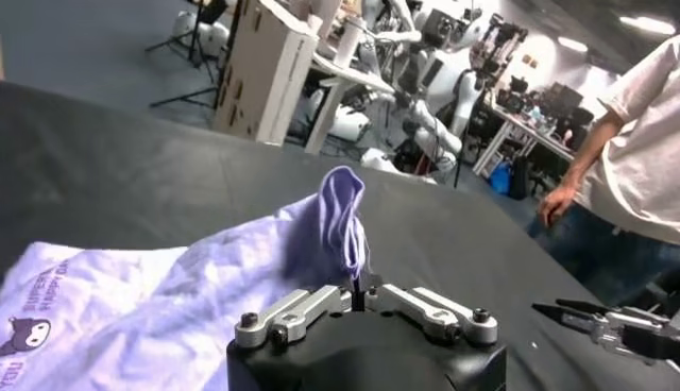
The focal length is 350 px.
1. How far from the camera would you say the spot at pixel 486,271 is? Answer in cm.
55.5 cm
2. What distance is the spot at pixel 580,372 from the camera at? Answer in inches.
17.6 in
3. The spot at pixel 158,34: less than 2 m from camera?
No
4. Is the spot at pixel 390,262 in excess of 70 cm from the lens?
No
